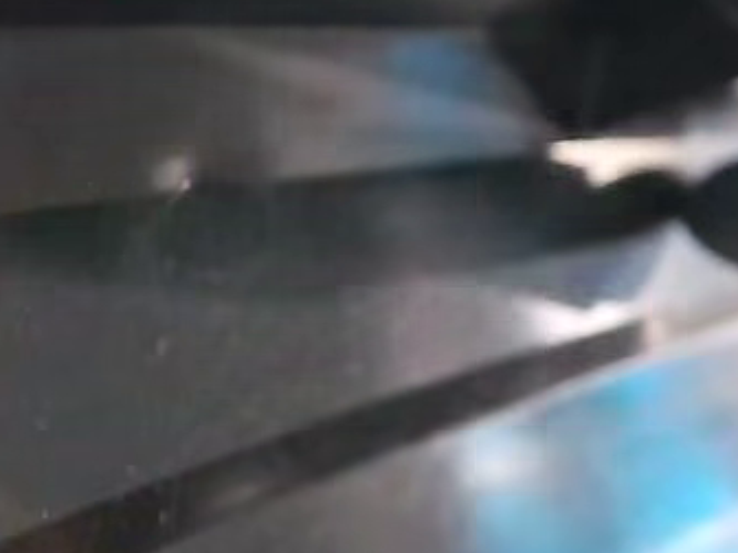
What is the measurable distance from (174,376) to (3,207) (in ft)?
0.092

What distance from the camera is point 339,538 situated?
0.096 m

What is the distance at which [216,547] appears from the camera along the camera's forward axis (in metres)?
0.093

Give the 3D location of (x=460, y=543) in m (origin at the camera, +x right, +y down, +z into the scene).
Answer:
(0.014, 0.040, 0.099)

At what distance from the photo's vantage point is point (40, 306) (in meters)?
0.090

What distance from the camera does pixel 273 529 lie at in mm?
94

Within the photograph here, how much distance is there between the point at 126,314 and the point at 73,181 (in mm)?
17

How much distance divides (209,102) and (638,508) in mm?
91

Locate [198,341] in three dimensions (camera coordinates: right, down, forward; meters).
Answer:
(-0.022, 0.008, 0.094)

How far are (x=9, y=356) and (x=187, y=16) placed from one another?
46 millimetres

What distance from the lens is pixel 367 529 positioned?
0.097 meters

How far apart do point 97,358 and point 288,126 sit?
0.040 m

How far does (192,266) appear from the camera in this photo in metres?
0.094

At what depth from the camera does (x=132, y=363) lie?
92 millimetres

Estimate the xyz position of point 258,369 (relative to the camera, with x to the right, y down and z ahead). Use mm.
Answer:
(-15, 13, 96)

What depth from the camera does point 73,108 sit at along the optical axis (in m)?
0.088

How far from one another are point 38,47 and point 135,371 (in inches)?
1.58

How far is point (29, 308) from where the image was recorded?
3.54 inches
